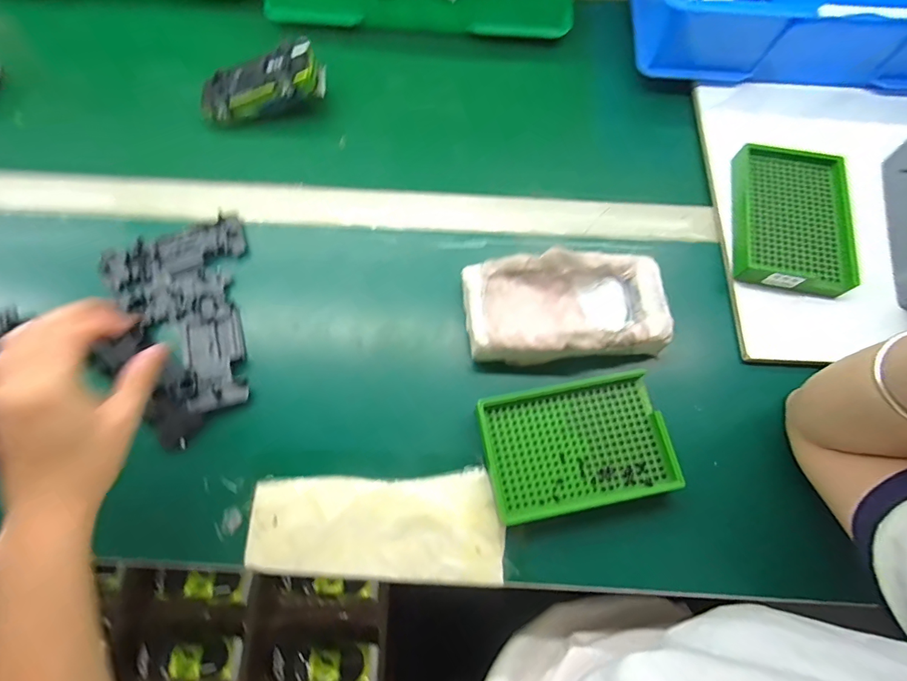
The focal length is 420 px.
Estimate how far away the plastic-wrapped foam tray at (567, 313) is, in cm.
36.6
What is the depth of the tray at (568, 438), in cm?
32.9
